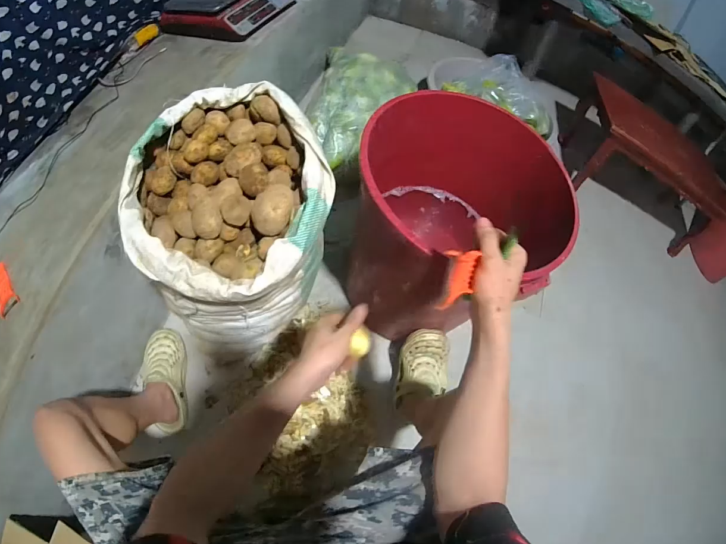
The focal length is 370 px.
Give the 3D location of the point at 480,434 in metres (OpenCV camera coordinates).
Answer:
(0.136, 0.188, 0.375)

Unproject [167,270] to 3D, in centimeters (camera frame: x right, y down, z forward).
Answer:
(-28.9, 0.2, 48.7)

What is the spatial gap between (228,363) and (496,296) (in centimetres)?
74.8

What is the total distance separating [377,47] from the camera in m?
1.738

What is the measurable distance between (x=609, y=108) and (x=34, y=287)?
1.804 metres

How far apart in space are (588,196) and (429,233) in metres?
1.274

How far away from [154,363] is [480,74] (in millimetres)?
1530

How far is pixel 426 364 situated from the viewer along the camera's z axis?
857 mm

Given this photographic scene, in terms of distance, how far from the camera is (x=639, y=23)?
0.889 m

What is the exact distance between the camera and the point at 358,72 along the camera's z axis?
3.683ft

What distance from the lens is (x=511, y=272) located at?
1.241 ft

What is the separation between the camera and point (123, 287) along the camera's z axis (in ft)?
2.269

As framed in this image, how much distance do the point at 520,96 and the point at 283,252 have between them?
43.90 inches

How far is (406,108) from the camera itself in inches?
27.79

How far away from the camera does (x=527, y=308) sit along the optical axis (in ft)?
3.696

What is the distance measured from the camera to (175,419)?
2.583 feet

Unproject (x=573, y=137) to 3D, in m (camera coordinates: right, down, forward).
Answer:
(1.123, -0.674, 1.590)
